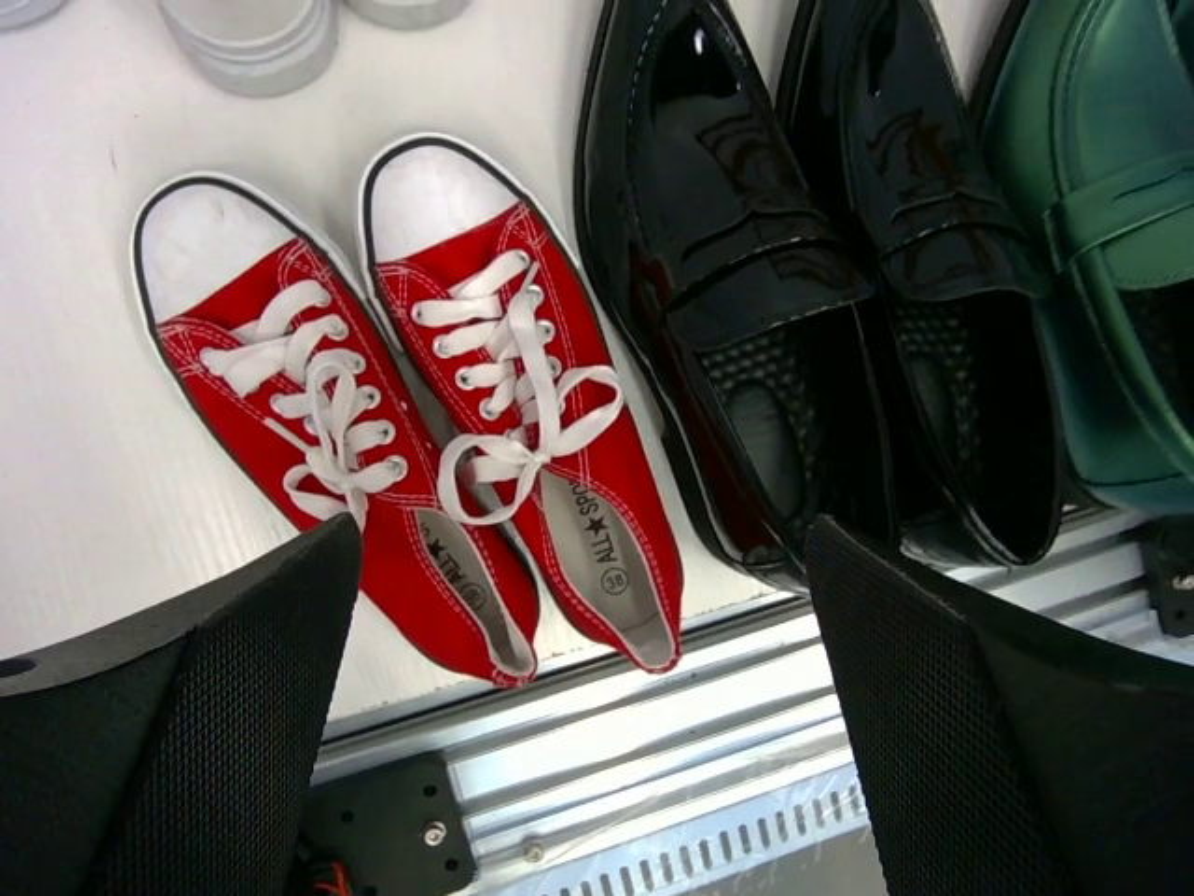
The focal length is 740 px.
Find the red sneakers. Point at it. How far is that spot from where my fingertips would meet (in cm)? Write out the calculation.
Where the fingertips would meet: pixel (582, 541), depth ~ 14.9 cm
Red sneakers: pixel (387, 490), depth ~ 27.8 cm
Forward = object depth - fingertip depth = 27.8 - 14.9 = 12.9 cm
Right of the fingertips ~ -7.7 cm
Down from the fingertips ~ -0.4 cm
Straight-line distance = sqrt(forward**2 + right**2 + down**2) = sqrt(12.9**2 + (-7.7)**2 + (-0.4)**2) = 15.0 cm
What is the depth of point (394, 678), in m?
0.35
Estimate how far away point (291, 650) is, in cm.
11.4
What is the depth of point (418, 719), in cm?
36.0
